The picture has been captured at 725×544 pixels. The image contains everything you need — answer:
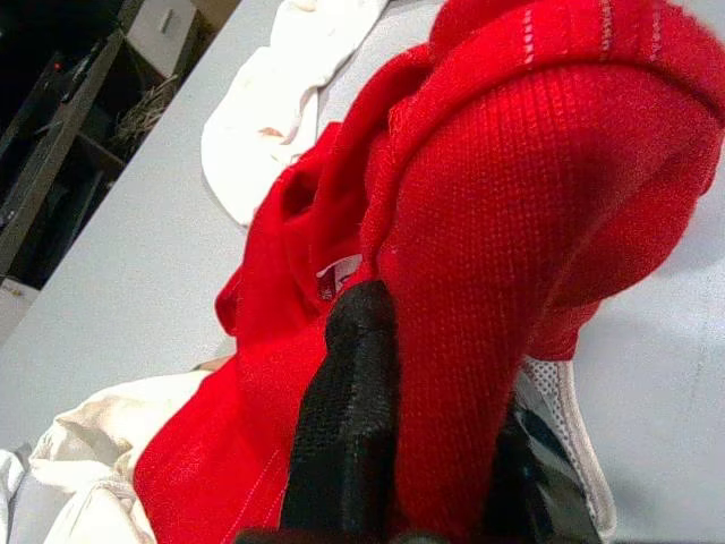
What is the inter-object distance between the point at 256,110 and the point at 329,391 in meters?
0.44

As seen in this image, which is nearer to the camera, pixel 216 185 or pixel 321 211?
pixel 321 211

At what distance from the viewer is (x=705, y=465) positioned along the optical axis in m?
0.17

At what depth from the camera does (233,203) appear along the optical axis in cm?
42.1

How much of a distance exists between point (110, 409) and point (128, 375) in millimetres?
94

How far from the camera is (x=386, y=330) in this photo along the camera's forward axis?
68 millimetres

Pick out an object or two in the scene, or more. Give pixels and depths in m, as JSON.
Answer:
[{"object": "red knit", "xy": [532, 170], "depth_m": 0.049}]

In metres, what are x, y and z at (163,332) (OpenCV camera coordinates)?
(-0.174, 0.052, 0.393)

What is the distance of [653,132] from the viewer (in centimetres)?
5.1

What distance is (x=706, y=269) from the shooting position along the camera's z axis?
19.4 centimetres

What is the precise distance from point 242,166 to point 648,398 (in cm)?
37.4

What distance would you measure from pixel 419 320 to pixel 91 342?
49.2cm

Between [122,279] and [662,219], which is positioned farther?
[122,279]

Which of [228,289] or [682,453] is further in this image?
[228,289]

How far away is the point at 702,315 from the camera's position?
187mm

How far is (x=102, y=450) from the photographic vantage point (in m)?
0.28

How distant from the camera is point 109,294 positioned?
1.593ft

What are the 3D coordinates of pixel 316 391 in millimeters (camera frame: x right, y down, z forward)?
(-7, 17, 64)
